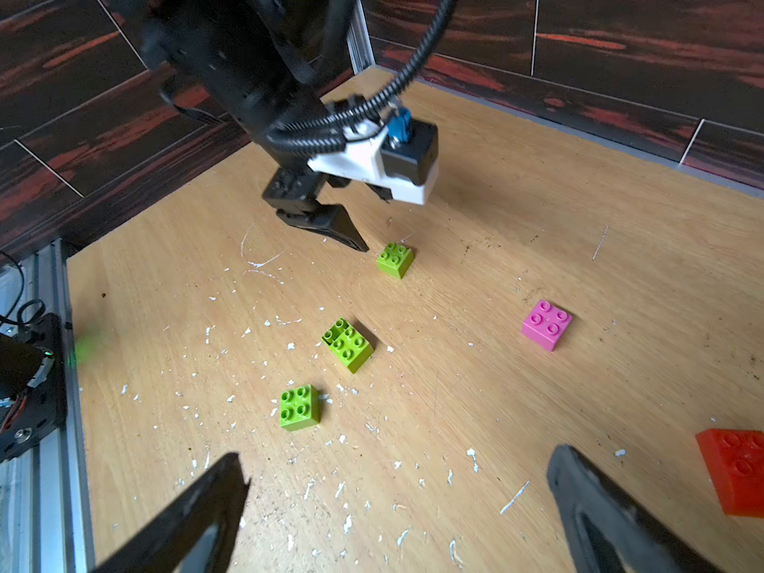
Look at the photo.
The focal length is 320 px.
Scanning the image column by column from right to left, which do you reach first, the red studded plastic brick near <747, 476> or the pink studded plastic brick near <546, 323>?
Answer:
the red studded plastic brick
After mirroring the image horizontally, which of the two has the larger x coordinate, the red studded plastic brick near <747, 476> or the lime green lego brick near <301, 410>?
Answer:
the lime green lego brick
If a person looks straight into the lens, is the pink studded plastic brick near <546, 323> on their left side relative to the lime green lego brick near <301, 410>?
Answer:
yes
